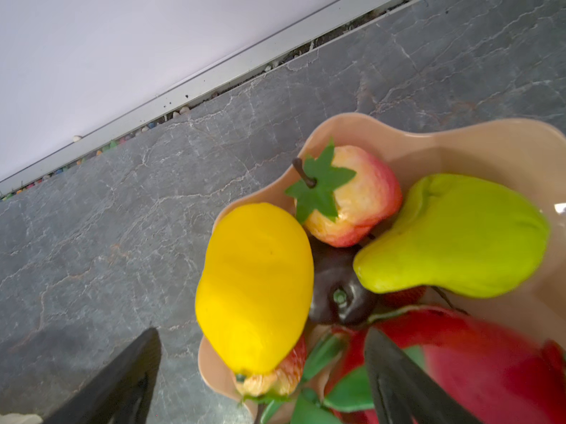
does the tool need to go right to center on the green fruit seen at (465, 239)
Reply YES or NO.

YES

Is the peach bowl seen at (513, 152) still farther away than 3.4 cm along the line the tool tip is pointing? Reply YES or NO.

YES

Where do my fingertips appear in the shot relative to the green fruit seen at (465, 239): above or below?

below

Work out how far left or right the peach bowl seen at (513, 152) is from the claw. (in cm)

13.3 cm to the right

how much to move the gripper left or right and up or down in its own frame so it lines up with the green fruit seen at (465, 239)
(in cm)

9.8 cm to the right, then 2.3 cm up

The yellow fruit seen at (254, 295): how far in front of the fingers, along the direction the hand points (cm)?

1.7 cm

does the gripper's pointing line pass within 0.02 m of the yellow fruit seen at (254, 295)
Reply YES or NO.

YES

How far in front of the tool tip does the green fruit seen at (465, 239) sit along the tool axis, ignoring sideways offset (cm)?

3.2 cm

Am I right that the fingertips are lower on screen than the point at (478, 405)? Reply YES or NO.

NO

